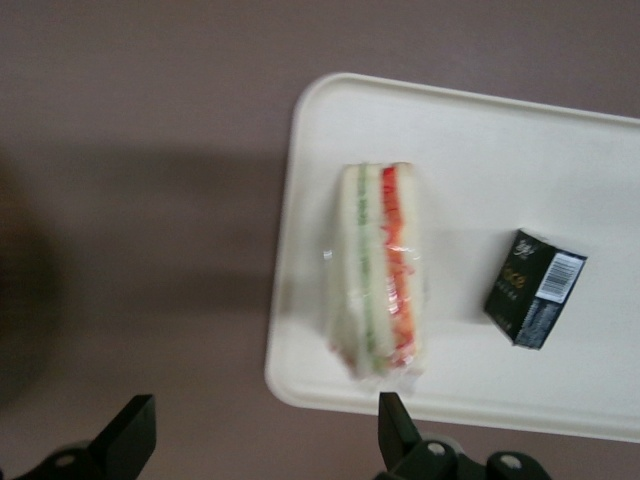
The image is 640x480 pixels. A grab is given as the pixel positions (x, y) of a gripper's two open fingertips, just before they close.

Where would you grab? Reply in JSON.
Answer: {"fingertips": [[482, 327], [570, 240]]}

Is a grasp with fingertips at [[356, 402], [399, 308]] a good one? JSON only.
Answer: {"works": false, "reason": "slips"}

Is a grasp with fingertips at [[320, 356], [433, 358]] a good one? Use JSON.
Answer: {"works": true}

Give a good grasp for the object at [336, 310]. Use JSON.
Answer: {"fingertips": [[325, 322], [437, 320]]}

